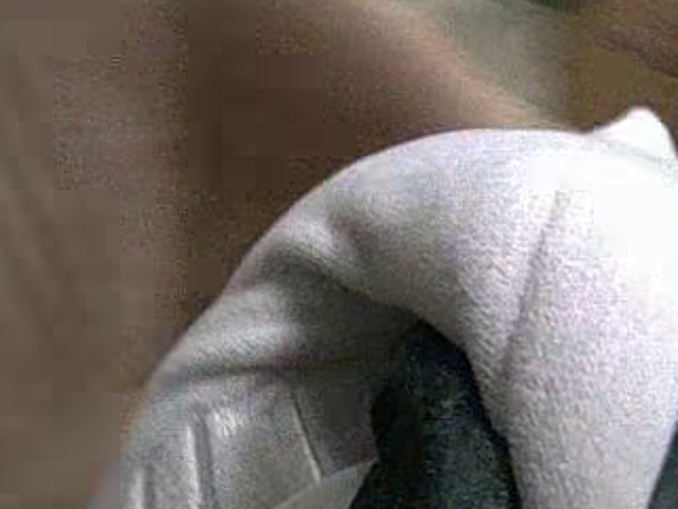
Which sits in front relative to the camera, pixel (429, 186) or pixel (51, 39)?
Pixel (429, 186).

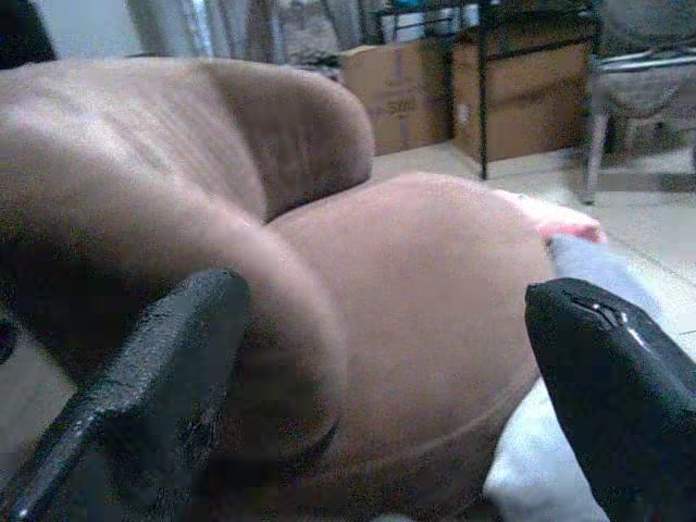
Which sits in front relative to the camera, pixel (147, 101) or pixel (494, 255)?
Pixel (494, 255).

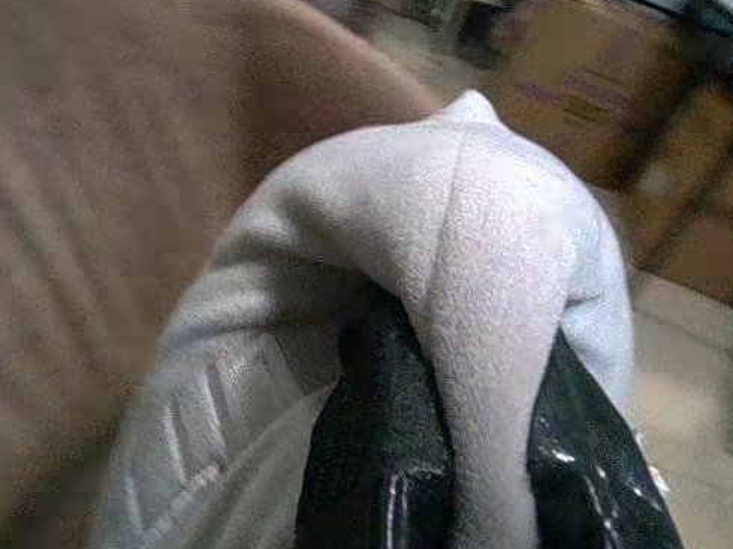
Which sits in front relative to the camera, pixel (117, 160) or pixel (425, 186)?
Pixel (425, 186).

